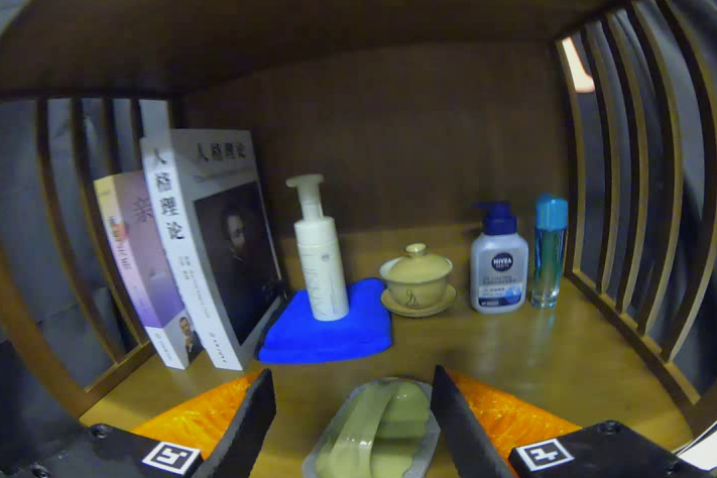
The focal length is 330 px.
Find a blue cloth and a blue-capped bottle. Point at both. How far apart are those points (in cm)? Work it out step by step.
Blue cloth: pixel (303, 341), depth ≈ 31.4 cm
Blue-capped bottle: pixel (499, 248), depth ≈ 31.3 cm
Offset in the image plane ≈ 22.5 cm
Depth offset = 31.4 − 31.3 = 0.1 cm
Straight-line distance = √(offset in the image plane² + depth offset²) = √(22.5² + 0.1²) = 22.5 cm
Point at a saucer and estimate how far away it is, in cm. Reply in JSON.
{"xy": [396, 309], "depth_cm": 35.9}
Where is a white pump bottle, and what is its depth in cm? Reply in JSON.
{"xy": [316, 228], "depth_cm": 33.5}
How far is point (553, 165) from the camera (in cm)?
35.4
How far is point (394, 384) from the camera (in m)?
0.192
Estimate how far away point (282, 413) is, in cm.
23.9
